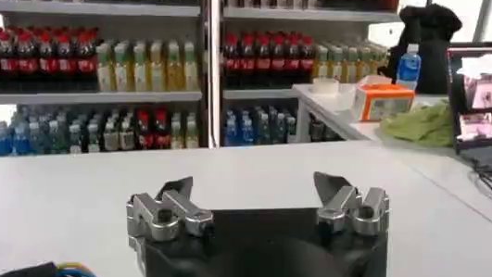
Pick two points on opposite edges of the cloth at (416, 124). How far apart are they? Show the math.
Physical size: about 8.9 cm
Endpoints: (413, 110), (422, 145)
Size in pixels = sqrt((422 - 413)^2 + (145 - 110)^2) = 36 px
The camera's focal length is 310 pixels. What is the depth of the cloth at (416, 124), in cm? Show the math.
Distance from the camera = focal length * physical size / size in pixels = 310 * 8.9 / 36 = 76.6 cm
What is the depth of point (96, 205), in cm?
45.4
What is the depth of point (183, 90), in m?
1.363
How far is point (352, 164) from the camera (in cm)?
61.3
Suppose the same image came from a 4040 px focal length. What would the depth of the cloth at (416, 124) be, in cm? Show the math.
Distance from the camera = focal length * physical size / size in pixels = 4040 * 8.9 / 36 = 998.8 cm
